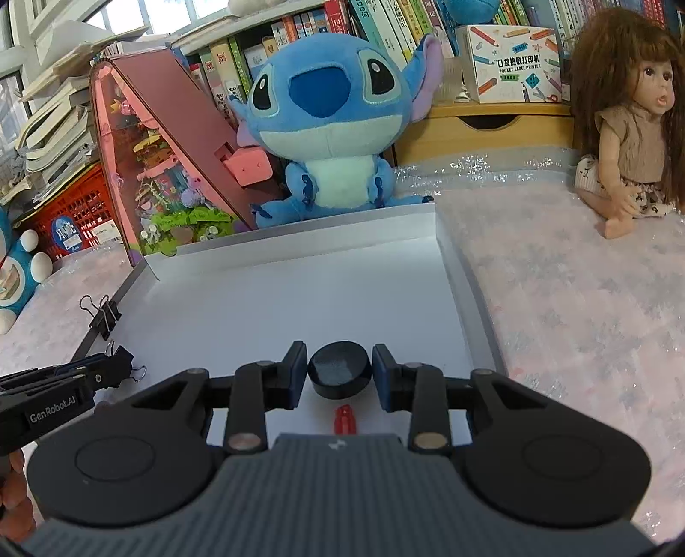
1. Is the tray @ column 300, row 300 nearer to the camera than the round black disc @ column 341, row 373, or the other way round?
the round black disc
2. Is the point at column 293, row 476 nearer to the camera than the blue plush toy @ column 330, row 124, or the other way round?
the point at column 293, row 476
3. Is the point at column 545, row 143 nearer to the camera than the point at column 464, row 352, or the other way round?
the point at column 464, row 352
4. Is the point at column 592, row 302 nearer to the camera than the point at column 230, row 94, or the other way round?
the point at column 592, row 302
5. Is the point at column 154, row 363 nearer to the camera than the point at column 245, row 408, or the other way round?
the point at column 245, row 408
